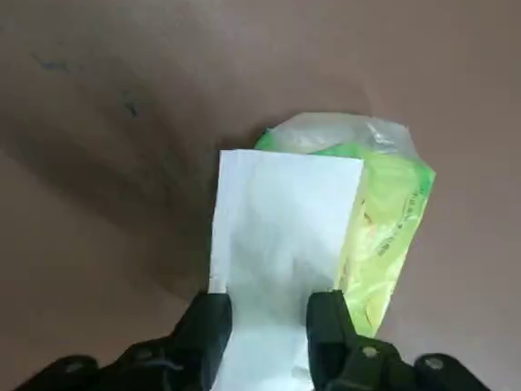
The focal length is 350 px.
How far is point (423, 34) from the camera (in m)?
0.194
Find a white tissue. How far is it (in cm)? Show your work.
Location: (284, 204)
Edge pixels: (210, 275), (328, 289)
Size in the image = sqrt((328 - 210)^2 + (289 - 275)^2) = 119 px
Real size ≈ 5.2 cm
Depth = focal length * real size / size in the image = 350 * 5.2 / 119 = 15.3 cm
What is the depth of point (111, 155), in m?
0.168
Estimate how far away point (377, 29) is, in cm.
18.5
